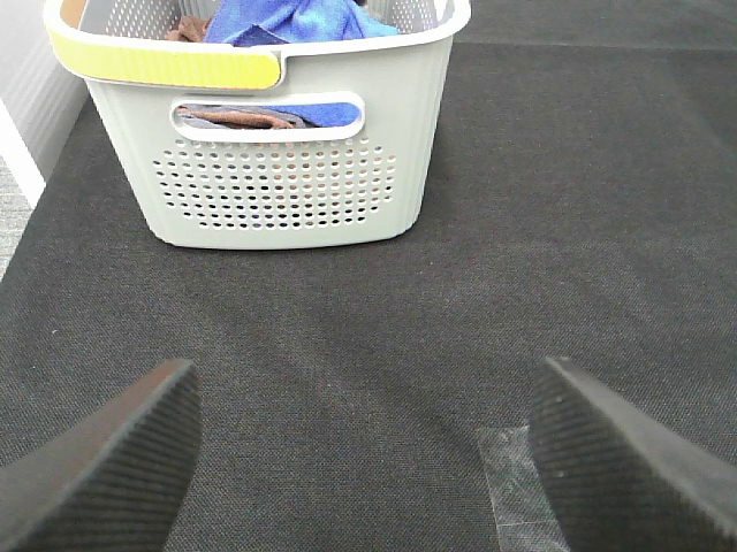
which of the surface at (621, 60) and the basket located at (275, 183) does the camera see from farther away The surface at (621, 60).
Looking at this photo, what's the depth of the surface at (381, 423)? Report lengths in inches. 14.8 in.
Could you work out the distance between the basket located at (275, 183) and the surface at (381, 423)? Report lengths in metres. 0.182 m.
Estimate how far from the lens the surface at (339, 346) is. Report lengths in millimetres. 415 mm.
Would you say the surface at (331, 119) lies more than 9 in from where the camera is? Yes.
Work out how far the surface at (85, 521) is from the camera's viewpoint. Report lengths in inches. 2.9 in.
